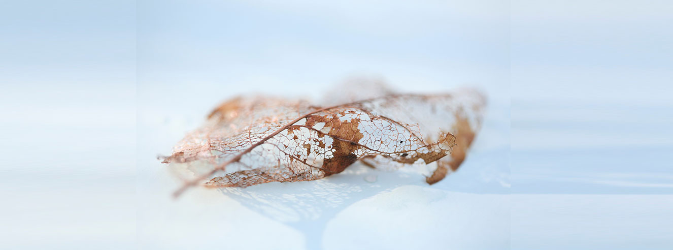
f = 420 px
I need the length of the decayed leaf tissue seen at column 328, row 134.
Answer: approx. 6 centimeters
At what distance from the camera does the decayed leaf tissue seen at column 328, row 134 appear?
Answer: approx. 7 centimeters
